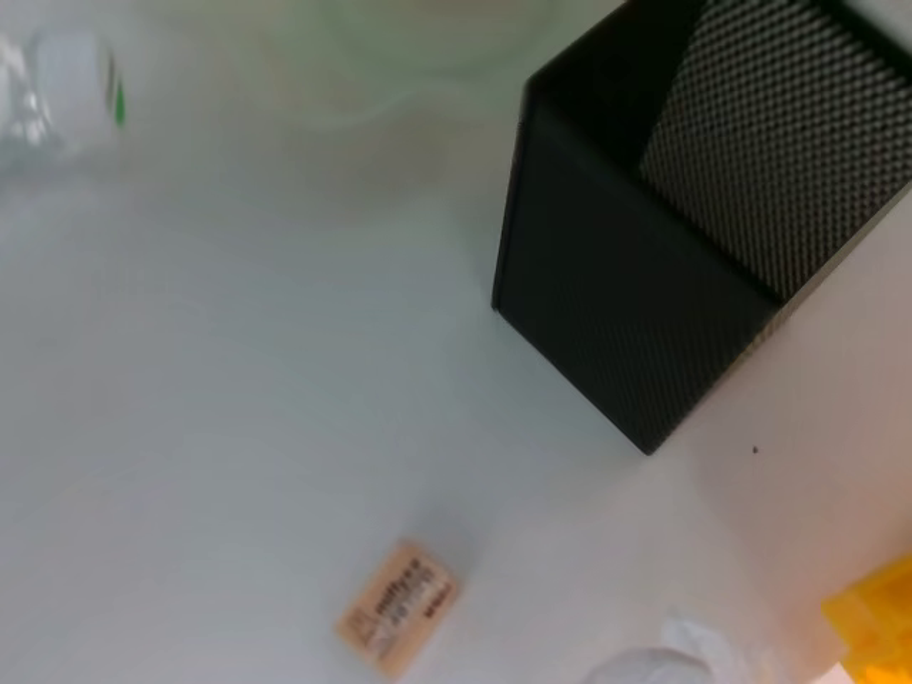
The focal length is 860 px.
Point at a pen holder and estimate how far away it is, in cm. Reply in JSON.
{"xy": [670, 285], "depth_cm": 19.0}
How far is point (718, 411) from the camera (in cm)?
27.5
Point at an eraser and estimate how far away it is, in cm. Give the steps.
Pixel: (401, 612)
Edges: (366, 582), (432, 633)
Size in pixels = sqrt((432 - 366)^2 + (633 - 582)^2) = 83 px
True size ≈ 2.3 cm
Distance from the camera = focal length * true size / size in pixels = 860 * 2.3 / 83 = 23.8 cm
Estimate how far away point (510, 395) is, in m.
0.274
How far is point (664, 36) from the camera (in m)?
0.219
